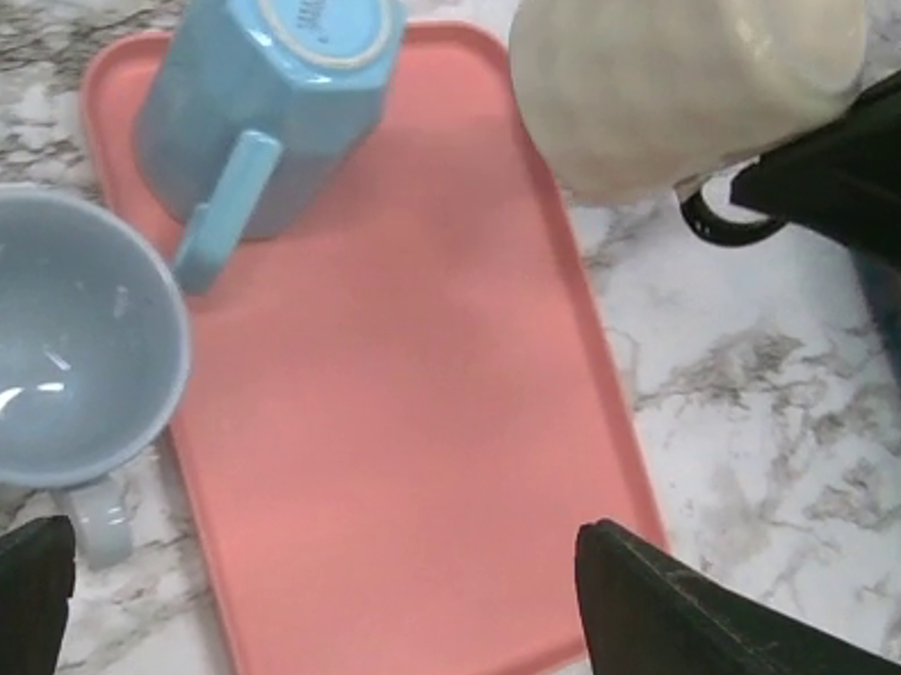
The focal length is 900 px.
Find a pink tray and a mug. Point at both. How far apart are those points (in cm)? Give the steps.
Pink tray: at (402, 427), depth ≈ 39.6 cm
Mug: at (270, 85), depth ≈ 28.4 cm
Offset in the image plane ≈ 11.9 cm
Depth offset = 39.6 - 28.4 = 11.2 cm
Straight-line distance = sqrt(offset in the image plane^2 + depth offset^2) = sqrt(11.9^2 + 11.2^2) = 16.3 cm
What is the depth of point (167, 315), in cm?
26.9
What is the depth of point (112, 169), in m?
0.36
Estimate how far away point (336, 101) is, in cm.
28.9
